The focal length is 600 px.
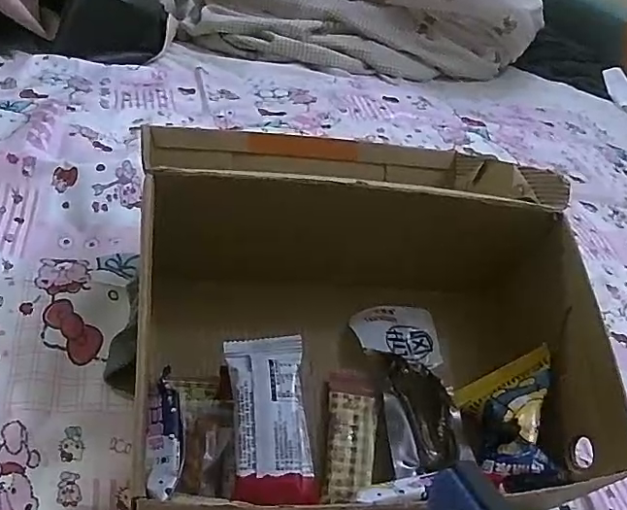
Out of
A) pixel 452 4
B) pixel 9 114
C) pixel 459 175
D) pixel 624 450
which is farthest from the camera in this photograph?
pixel 452 4

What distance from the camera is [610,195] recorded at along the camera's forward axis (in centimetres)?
79.5

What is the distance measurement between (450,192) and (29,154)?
401 mm

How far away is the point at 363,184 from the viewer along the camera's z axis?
0.348 meters

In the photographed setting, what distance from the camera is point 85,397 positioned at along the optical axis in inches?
13.94

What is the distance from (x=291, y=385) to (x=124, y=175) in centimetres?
32.5

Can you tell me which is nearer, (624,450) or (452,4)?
(624,450)

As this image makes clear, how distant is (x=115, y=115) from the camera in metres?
0.697

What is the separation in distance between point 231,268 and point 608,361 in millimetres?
251

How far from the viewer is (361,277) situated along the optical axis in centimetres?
41.9

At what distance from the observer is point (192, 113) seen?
750mm

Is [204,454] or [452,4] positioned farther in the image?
[452,4]

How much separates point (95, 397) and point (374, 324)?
19.0cm

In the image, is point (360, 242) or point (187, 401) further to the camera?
point (360, 242)

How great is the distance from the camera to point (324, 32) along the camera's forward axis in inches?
40.14

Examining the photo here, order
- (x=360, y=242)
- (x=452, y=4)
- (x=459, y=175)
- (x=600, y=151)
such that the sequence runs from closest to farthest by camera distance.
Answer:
(x=360, y=242), (x=459, y=175), (x=600, y=151), (x=452, y=4)

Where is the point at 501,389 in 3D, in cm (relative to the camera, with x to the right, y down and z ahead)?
(12.8, 8.5, 37.9)

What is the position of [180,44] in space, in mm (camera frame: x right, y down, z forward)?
(-230, -389, 1032)

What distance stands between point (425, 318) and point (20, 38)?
81.6 cm

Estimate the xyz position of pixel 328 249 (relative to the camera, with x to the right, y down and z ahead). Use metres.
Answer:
(0.010, -0.004, 0.389)

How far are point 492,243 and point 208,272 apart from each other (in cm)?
19.7

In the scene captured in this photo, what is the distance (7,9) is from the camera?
30.94 inches

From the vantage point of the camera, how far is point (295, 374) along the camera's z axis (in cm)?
34.5
